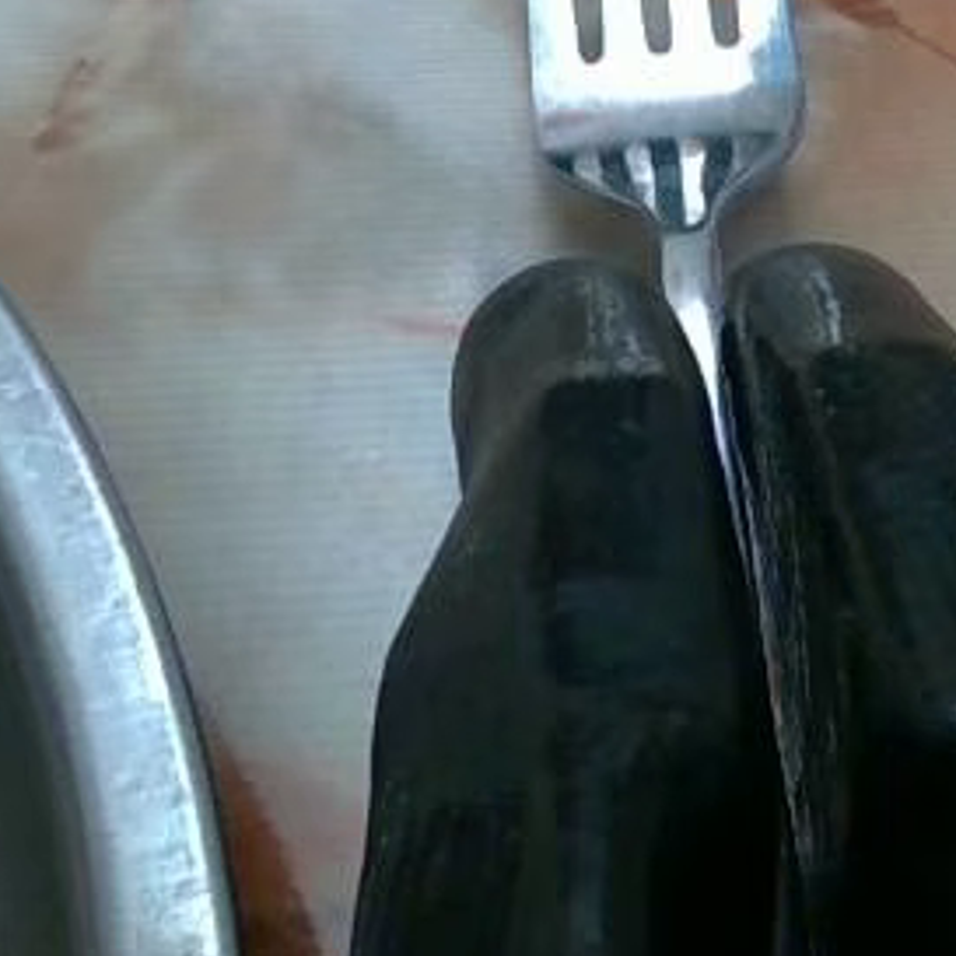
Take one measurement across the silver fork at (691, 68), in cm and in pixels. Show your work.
Physical size ≈ 2.6 cm
Edge pixels: (534, 91), (798, 54)
Size in the image = √((798 - 534)² + (91 - 54)²) = 267 px
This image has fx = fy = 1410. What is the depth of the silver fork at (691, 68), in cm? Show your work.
Distance from the camera = focal length × physical size / size in the image = 1410 × 2.6 / 267 = 13.7 cm
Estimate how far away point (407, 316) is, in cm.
12.5
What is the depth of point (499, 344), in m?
0.107
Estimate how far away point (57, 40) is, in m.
0.147
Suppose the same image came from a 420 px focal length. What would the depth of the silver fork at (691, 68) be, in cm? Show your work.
Distance from the camera = focal length × physical size / size in the image = 420 × 2.6 / 267 = 4.1 cm
